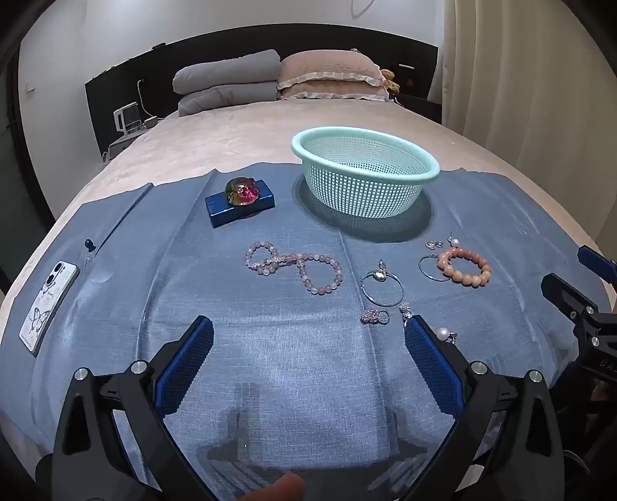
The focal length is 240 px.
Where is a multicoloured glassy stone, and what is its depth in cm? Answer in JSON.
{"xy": [241, 190], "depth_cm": 28.8}
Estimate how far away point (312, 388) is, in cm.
15.7
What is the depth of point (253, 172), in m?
0.389
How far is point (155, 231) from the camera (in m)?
0.288
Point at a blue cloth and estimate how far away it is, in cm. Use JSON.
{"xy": [303, 388], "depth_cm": 15.7}
